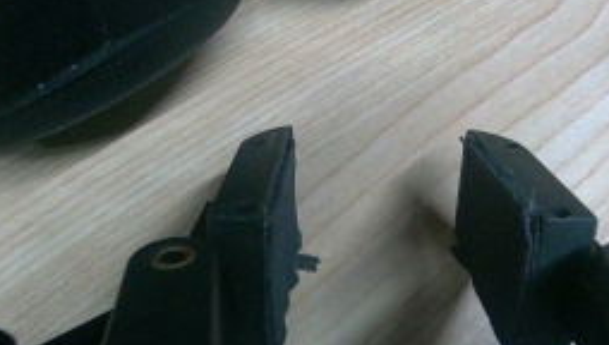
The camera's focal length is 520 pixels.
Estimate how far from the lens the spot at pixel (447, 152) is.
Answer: 11.7 cm
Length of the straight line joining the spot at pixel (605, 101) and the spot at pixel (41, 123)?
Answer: 12.4 cm
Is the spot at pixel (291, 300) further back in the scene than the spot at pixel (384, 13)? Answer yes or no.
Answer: no
